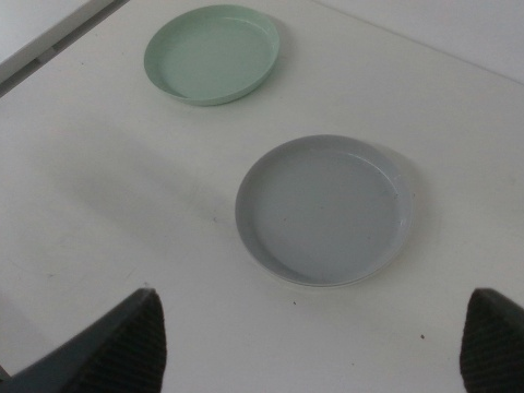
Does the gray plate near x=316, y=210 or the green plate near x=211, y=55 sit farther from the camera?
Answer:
The green plate.
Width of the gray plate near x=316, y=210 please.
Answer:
0.184 m.
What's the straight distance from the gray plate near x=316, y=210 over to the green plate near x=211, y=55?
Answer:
0.298 m.
